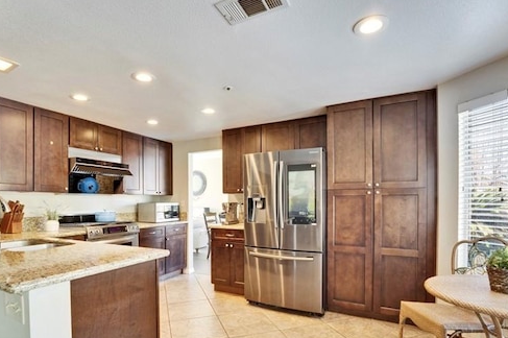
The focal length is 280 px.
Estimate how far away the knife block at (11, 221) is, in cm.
293.2
